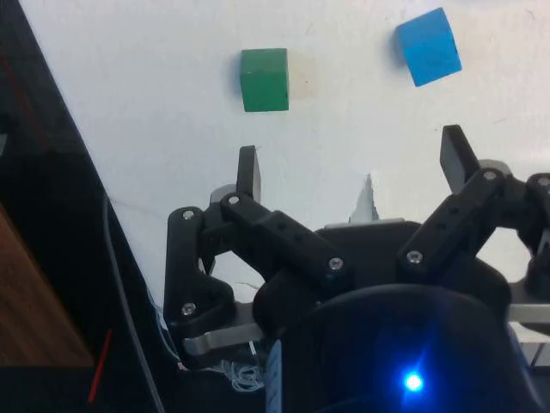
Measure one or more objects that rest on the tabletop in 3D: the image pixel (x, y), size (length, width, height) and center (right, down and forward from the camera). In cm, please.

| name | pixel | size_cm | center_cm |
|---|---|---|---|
| blue cube | [426, 41] | [4.9, 4.8, 4.9] | [15.7, -16.6, 54.3] |
| green cube | [264, 80] | [5.0, 4.8, 5.0] | [-1.1, -14.1, 57.9] |

